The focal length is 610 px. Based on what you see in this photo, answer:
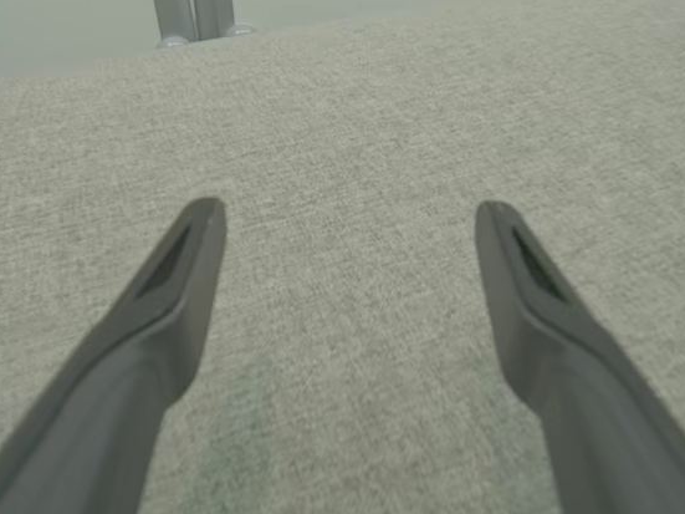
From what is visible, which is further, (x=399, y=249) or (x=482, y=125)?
(x=482, y=125)

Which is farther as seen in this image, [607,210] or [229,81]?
[229,81]

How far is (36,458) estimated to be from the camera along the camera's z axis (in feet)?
0.202

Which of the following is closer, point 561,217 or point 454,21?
point 561,217

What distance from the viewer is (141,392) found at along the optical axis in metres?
0.074

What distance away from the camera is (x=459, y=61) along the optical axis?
0.759ft

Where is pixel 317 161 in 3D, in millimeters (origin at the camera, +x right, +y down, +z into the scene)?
(-7, -29, 178)

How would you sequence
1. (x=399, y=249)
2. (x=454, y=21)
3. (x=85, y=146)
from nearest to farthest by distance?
(x=399, y=249)
(x=85, y=146)
(x=454, y=21)

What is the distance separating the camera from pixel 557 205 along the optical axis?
0.161 meters

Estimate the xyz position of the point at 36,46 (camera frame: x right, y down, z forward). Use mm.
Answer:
(-273, -187, 514)

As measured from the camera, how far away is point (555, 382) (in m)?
0.079

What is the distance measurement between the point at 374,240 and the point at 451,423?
0.051 m

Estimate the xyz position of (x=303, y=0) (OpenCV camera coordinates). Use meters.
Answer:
(-0.039, -0.259, 0.586)

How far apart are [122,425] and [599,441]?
5.3cm

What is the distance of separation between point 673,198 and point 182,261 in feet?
0.449

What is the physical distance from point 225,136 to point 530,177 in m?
0.093

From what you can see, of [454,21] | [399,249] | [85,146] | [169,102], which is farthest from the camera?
[454,21]

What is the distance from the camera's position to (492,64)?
23.0 cm

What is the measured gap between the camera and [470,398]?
4.73 inches

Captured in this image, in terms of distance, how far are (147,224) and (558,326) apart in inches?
4.36

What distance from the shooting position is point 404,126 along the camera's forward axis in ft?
0.629

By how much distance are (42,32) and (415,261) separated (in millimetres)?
501

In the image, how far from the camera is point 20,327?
132mm
